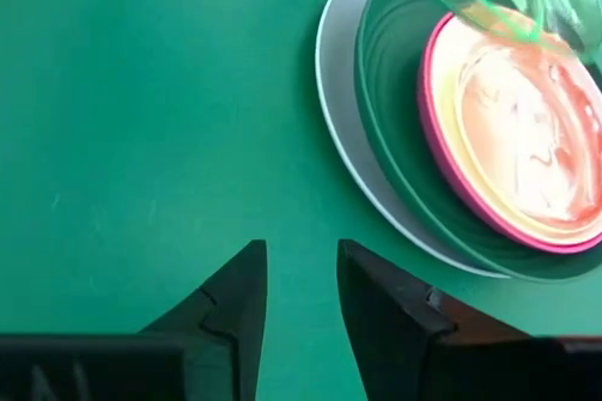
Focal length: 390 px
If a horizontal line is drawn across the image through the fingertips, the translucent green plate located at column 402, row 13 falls above it.
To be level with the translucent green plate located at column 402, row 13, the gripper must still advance 227 millimetres.
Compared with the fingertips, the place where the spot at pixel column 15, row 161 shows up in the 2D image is higher.
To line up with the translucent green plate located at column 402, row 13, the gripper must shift right.
